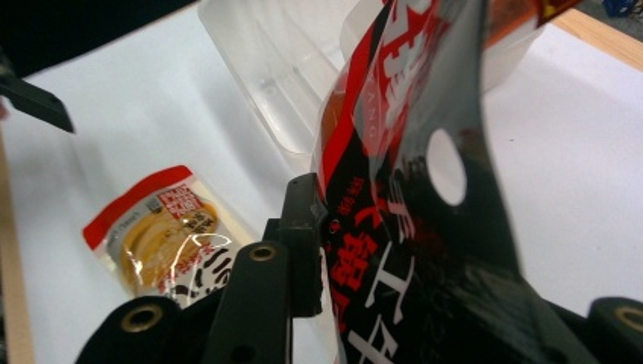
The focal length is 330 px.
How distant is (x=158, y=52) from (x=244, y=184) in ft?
0.679

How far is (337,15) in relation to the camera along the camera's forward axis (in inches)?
12.04

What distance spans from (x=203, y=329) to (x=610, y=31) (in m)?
0.440

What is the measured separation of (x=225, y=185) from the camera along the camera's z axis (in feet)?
0.884

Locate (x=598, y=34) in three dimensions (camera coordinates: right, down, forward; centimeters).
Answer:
(27.3, -14.5, 32.2)

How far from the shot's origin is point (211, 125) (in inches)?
11.88

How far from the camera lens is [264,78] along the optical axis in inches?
12.36

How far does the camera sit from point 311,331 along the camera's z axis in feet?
0.692

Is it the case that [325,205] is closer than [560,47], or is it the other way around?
[325,205]

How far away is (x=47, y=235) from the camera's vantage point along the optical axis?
0.265m

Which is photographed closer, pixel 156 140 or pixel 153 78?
pixel 156 140

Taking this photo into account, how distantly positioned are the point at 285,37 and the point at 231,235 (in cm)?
18.0

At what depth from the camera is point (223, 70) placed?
334 mm

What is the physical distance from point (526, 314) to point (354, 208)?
0.047 meters

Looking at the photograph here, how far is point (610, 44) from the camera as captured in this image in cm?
31.4

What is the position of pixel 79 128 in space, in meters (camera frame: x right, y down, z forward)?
(-0.234, -0.052, 0.318)

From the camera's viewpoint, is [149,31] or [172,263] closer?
[172,263]
